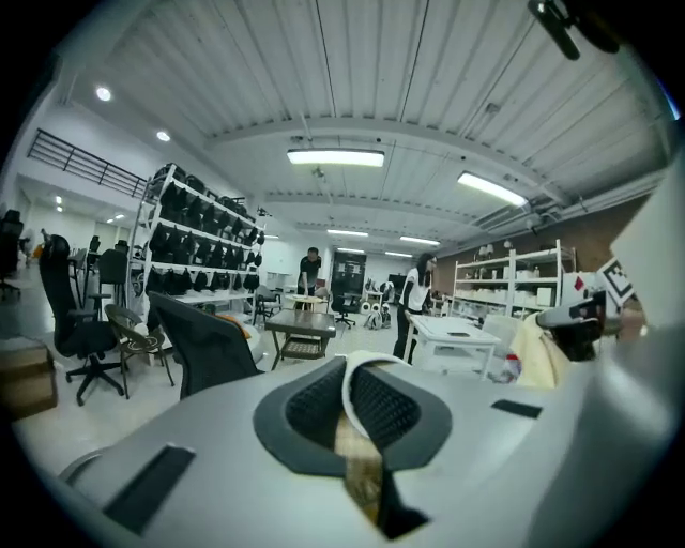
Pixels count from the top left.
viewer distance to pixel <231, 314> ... 274.2 cm.
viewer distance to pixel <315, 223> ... 493.7 cm.
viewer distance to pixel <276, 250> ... 480.1 cm.
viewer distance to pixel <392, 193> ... 300.1 cm.
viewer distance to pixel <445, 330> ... 115.4 cm.
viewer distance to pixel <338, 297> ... 377.0 cm.
